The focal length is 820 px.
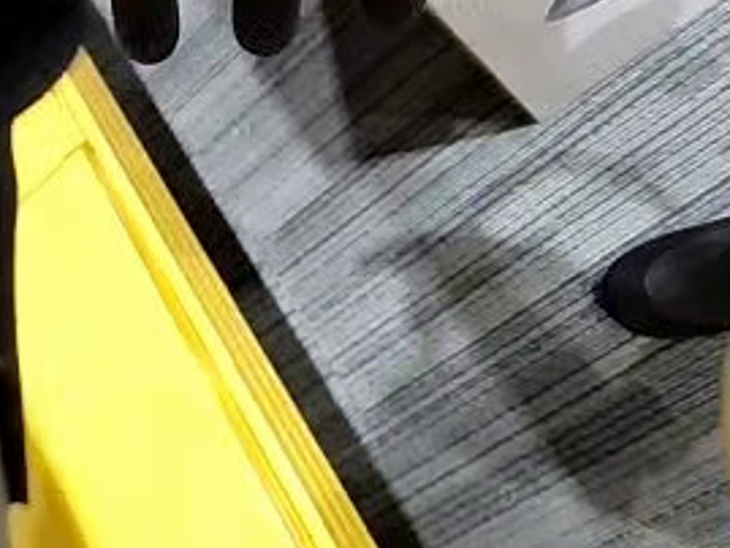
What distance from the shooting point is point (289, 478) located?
464 mm

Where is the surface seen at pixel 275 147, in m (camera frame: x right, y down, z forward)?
(-0.071, -0.100, 0.645)

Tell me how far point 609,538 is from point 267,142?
1.195 feet

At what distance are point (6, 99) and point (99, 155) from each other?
0.454 metres

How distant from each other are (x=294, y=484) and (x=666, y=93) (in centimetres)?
34.3

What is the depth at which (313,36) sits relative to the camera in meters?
0.626

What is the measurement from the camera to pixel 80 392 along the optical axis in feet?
1.571

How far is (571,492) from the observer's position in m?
0.603

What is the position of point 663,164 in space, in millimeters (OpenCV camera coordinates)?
(189, -73, 567)

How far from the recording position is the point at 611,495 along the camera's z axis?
59.5 cm

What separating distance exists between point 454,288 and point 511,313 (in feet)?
0.136

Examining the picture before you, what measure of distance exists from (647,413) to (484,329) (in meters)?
0.112

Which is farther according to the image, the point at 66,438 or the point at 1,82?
the point at 66,438

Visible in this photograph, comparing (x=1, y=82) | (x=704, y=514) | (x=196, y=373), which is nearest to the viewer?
(x=1, y=82)

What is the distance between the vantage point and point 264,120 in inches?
25.41

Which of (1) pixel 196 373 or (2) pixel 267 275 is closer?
(1) pixel 196 373

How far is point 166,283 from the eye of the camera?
18.70 inches

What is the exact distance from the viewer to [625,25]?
0.510m

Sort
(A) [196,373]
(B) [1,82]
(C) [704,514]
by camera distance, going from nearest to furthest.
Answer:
(B) [1,82]
(A) [196,373]
(C) [704,514]

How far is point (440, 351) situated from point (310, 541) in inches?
7.94

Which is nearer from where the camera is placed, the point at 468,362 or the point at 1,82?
the point at 1,82

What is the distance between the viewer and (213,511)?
46.2cm

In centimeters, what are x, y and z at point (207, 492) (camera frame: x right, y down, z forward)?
(-8.8, 12.2, 46.3)
